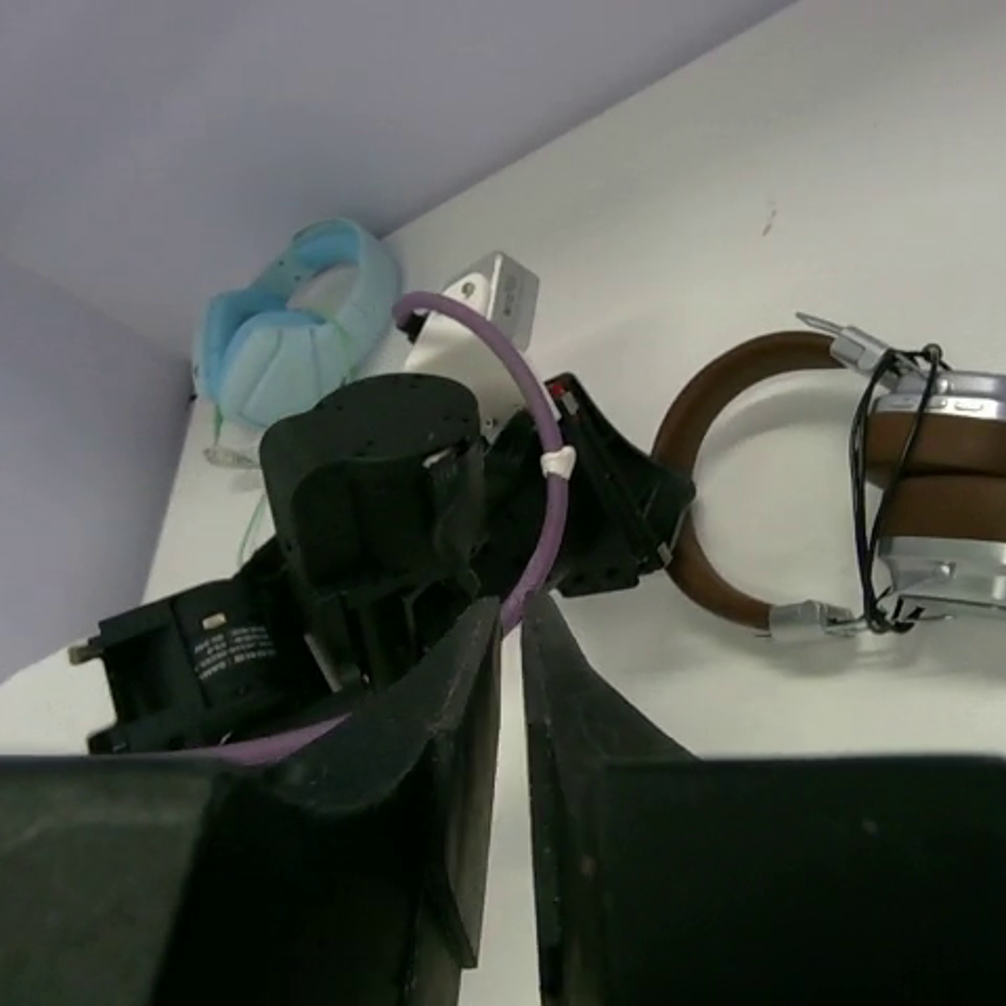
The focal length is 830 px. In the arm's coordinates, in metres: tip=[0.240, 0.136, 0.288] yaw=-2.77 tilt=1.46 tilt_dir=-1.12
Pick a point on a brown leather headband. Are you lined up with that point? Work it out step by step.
Brown leather headband: at (776, 355)
Spot straight below the gripper: (937, 834)
Error right in the image ≈ -0.006 m
Error up in the image ≈ 0.216 m
Image right, in the arm's axes = (cos(yaw), sin(yaw)) = (cos(-2.77), sin(-2.77)) = (-0.932, -0.363)
Image up, in the arm's axes = (-sin(yaw), cos(yaw)) = (0.363, -0.932)
Move = error right × image right + error up × image up = -0.006 × (-0.932, -0.363) + 0.216 × (0.363, -0.932) = (0.084, -0.199) m
Goal = tip + move = (0.240, 0.136) + (0.084, -0.199) = (0.324, -0.063) m
Length of the move = √(0.084² + (-0.199)²) = 0.216 m
Lined up (within 0.02 m)? 0.216 ≥ 0.02, so no
